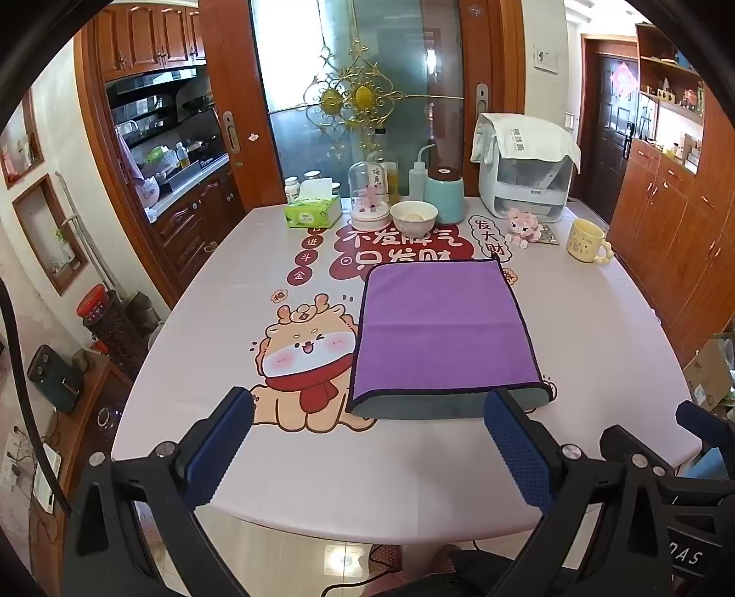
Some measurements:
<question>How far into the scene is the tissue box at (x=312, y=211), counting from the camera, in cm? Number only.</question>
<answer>70</answer>
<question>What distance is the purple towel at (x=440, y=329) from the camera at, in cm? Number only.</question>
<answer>46</answer>
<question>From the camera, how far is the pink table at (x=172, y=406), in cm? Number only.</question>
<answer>39</answer>
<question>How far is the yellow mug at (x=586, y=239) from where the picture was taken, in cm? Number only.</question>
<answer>51</answer>
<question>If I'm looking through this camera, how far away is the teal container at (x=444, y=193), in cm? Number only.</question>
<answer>63</answer>
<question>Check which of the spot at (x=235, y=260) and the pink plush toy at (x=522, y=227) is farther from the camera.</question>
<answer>spot at (x=235, y=260)</answer>
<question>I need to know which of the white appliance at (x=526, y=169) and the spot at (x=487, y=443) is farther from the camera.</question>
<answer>white appliance at (x=526, y=169)</answer>
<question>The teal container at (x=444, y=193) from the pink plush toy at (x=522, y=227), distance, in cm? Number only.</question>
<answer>21</answer>
